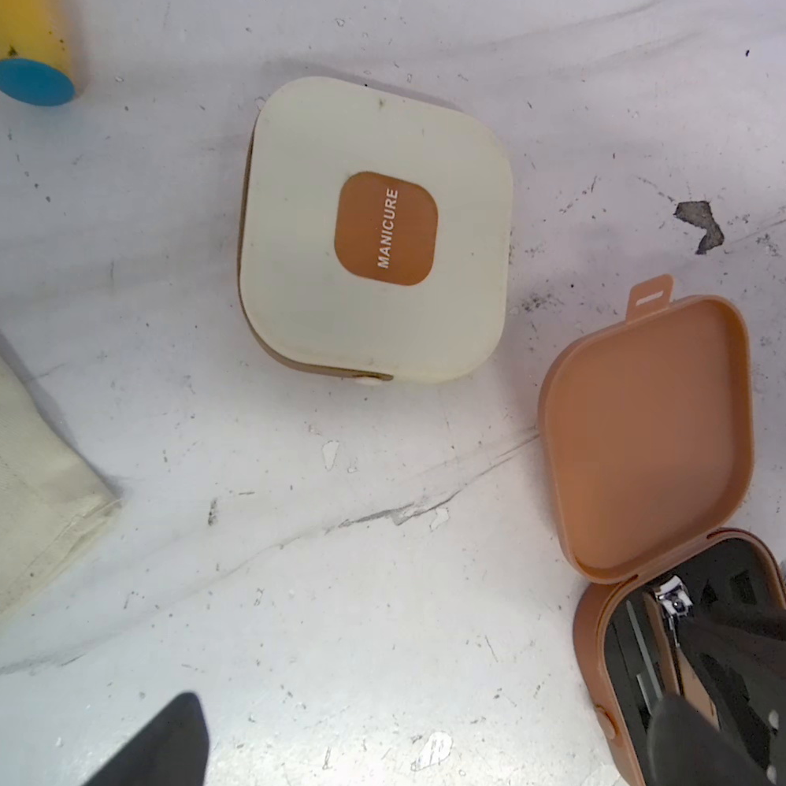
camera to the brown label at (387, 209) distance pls Around 0.213 meters
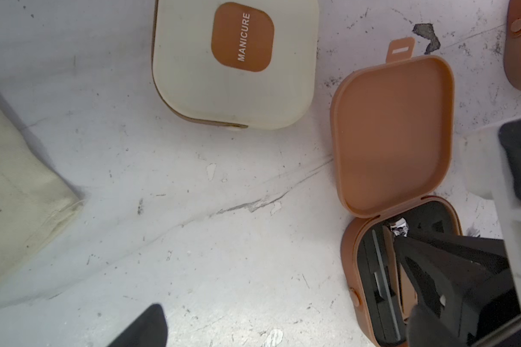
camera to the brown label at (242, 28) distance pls Around 0.192 meters
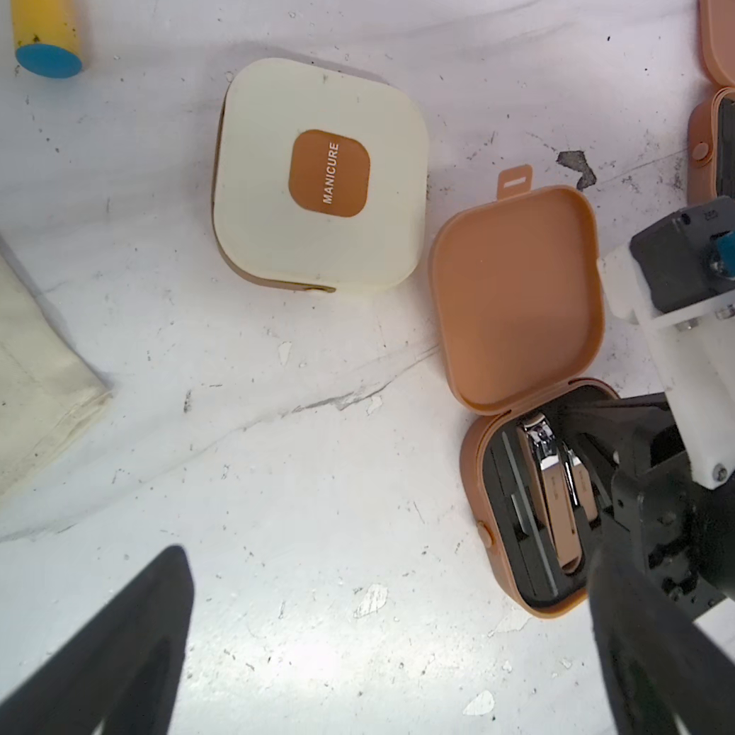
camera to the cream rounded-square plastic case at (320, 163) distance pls Around 0.243 meters
